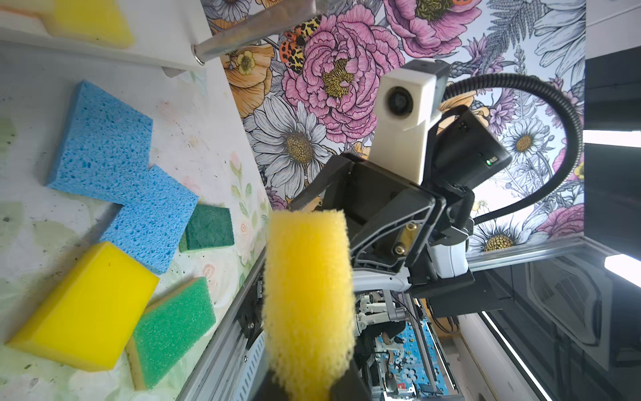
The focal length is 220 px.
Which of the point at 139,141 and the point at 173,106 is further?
the point at 173,106

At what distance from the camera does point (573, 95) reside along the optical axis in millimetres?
633

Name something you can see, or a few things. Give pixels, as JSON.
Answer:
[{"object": "sponge", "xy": [308, 295]}]

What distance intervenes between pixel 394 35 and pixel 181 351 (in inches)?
31.41

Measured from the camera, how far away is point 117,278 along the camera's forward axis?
8.66 inches

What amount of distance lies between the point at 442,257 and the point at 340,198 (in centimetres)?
30.5

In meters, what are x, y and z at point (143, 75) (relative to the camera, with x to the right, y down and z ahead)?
(-0.262, -0.172, 0.347)

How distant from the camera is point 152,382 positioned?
238 mm

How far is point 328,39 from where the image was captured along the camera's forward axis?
2.142 feet

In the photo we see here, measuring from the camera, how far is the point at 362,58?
2.153 ft

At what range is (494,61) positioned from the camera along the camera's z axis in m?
0.626

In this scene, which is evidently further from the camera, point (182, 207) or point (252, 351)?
point (252, 351)

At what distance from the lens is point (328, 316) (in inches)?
2.39

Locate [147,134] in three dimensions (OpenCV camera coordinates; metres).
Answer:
(-0.220, -0.073, 0.297)

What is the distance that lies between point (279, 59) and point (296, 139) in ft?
0.739

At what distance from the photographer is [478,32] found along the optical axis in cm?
61.1

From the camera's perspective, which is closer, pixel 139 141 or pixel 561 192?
pixel 139 141

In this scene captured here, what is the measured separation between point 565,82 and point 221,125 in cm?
93.7
